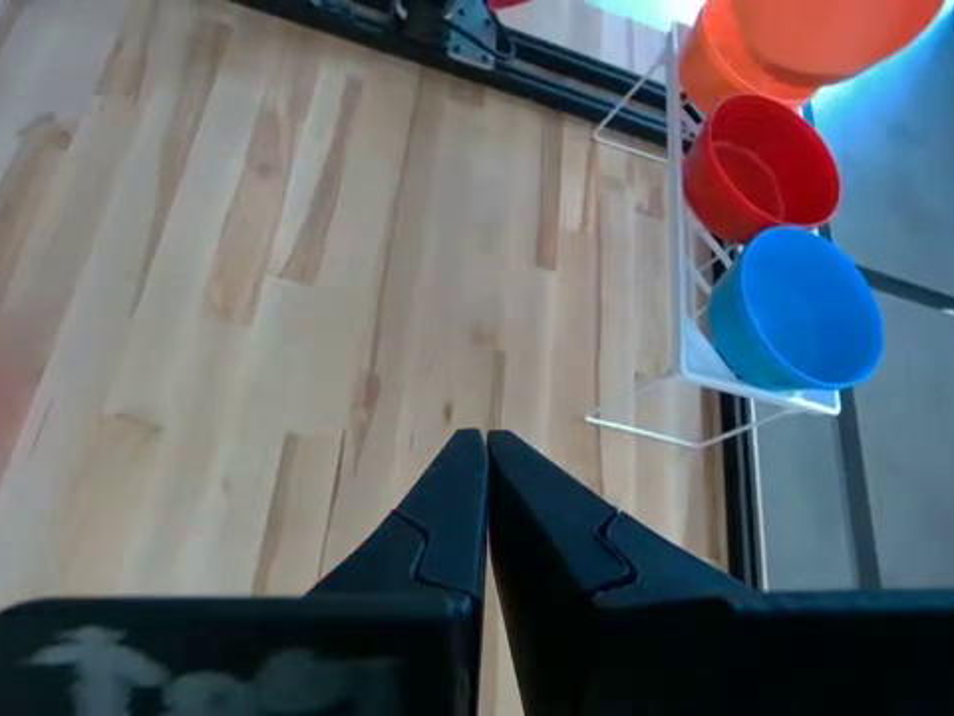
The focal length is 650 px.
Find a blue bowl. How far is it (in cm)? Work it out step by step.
Pixel: (792, 311)
Edges: (708, 308), (877, 308)
Size in pixels = 877 - 708 = 169 px
Actual size ~ 12.2 cm
Distance from the camera = focal length * actual size / size in pixels = 650 * 12.2 / 169 = 46.9 cm
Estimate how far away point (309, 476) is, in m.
0.495
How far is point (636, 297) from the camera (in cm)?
65.5
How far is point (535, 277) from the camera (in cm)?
62.5
